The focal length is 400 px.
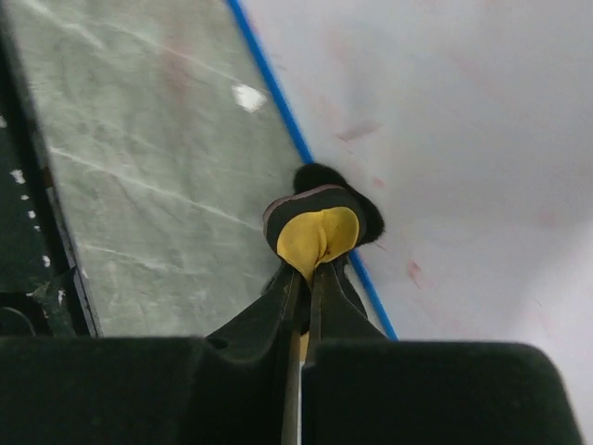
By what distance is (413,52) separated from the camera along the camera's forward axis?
13.3 centimetres

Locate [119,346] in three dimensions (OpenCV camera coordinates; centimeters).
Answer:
(-1.5, 1.0, 3.4)

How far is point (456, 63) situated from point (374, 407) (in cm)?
13.4

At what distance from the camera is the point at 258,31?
0.131m

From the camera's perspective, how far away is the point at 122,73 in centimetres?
13.8

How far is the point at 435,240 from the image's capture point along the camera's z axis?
0.170m

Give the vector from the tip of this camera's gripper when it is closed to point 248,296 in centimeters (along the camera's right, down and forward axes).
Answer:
(-2.7, 1.6, 3.7)

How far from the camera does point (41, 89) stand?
0.141 meters

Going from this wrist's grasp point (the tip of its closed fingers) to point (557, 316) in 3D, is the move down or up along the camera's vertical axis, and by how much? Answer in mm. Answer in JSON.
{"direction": "down", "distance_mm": 29}

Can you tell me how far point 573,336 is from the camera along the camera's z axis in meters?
0.199

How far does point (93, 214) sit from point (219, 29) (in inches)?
3.47

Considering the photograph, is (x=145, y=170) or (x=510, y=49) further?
(x=145, y=170)

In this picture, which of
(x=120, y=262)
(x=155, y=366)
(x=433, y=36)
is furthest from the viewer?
(x=120, y=262)

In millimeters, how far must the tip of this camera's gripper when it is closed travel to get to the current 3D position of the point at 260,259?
33

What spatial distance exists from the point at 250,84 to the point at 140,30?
38 mm

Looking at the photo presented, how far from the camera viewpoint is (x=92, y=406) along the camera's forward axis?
0.031 m

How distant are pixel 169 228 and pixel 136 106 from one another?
5.0 centimetres

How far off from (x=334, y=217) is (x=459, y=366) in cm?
10.0

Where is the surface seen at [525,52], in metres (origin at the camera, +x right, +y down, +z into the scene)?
(0.079, -0.058, 0.131)

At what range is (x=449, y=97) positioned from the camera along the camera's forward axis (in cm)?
14.0

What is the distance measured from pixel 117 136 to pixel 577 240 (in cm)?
19.4

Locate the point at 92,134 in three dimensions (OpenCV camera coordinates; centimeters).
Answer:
(-7.3, -3.1, 14.9)

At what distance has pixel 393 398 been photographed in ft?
0.098

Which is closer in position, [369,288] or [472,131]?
[472,131]

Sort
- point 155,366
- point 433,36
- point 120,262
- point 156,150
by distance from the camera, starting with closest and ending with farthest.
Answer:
point 155,366
point 433,36
point 156,150
point 120,262

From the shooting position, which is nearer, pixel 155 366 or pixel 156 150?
pixel 155 366

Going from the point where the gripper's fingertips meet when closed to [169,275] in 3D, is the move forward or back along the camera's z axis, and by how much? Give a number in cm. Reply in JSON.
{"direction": "forward", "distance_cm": 3.1}
